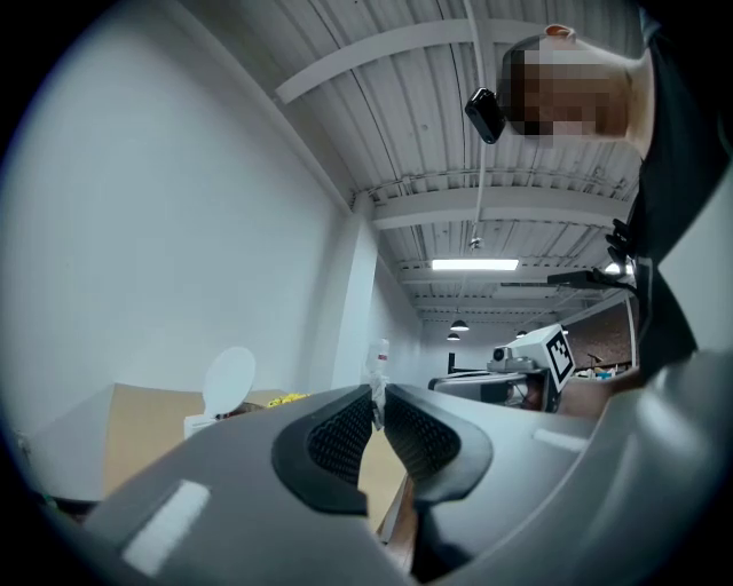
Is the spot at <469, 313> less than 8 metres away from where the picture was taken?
yep
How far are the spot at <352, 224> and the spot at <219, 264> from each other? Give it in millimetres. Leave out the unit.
1217
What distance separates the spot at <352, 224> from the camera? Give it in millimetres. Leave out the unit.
1632
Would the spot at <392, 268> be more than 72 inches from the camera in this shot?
yep
